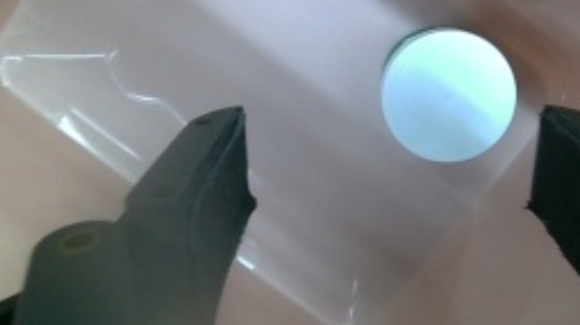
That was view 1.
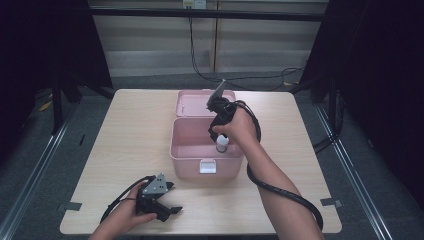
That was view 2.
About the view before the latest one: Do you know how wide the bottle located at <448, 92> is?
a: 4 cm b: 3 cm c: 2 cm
a
